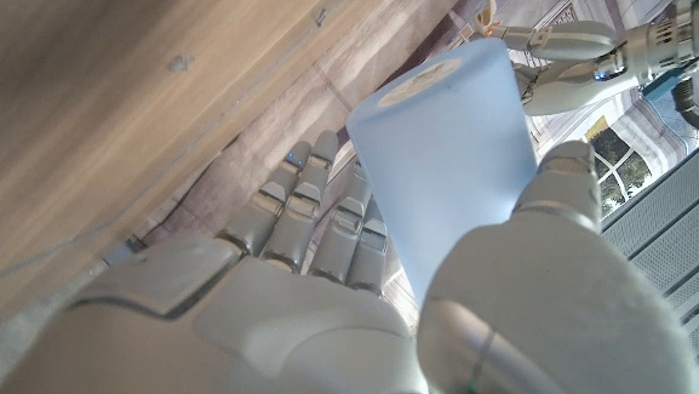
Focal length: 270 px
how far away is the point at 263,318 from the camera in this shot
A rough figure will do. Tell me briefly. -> Looking through the camera, the point at 263,318 is about 6 cm away.
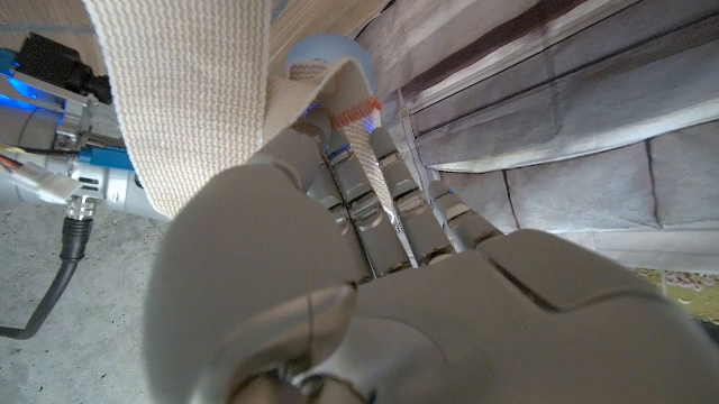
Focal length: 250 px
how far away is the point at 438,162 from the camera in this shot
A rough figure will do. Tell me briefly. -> Looking through the camera, the point at 438,162 is about 62 cm away.
